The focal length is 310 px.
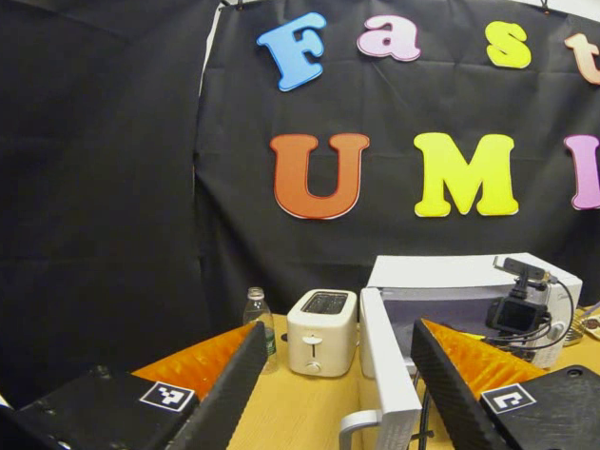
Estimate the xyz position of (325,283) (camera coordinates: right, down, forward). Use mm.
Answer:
(71, 197, 873)

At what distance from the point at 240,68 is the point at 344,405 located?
43.76 inches

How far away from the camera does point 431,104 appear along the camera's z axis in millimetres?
787

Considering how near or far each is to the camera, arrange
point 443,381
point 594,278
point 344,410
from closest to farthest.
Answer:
1. point 443,381
2. point 344,410
3. point 594,278

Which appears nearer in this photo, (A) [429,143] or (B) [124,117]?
(B) [124,117]

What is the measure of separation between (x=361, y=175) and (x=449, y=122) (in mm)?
329

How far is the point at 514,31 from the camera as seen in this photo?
2.180 ft

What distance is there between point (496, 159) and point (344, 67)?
1.927ft

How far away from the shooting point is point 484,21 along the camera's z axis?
69.2 centimetres

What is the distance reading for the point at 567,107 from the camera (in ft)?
2.08

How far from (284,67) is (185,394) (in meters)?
1.04

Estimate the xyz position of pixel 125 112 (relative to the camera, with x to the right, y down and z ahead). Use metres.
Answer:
(-0.504, -0.327, 0.692)

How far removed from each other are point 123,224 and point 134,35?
0.62 meters

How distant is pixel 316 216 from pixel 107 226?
0.59m

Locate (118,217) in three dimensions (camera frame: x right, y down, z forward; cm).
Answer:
(-49.3, -0.7, 71.5)

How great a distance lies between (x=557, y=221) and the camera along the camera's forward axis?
0.69 meters

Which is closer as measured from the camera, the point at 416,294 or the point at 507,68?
the point at 416,294

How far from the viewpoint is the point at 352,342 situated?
1.785ft

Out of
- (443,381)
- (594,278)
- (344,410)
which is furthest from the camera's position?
(594,278)

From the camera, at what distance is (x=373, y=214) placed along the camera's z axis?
0.84 metres

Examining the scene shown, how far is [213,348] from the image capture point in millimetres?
126

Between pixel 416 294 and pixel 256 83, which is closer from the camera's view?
pixel 416 294

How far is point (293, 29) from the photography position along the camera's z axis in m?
0.87
